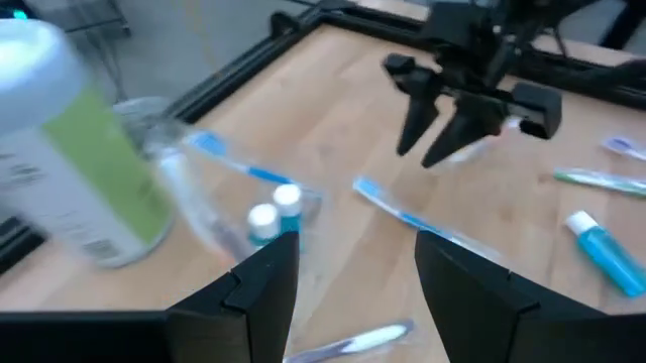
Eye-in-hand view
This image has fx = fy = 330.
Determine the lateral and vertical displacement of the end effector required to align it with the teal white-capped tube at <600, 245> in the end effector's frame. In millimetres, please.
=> 272 mm right, 117 mm down
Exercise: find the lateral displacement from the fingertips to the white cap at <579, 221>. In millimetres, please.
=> 267 mm right
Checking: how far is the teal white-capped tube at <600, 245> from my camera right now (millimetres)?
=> 333 mm
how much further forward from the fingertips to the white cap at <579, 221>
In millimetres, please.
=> 223 mm
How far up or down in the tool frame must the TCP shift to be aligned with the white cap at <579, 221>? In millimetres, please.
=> 103 mm down
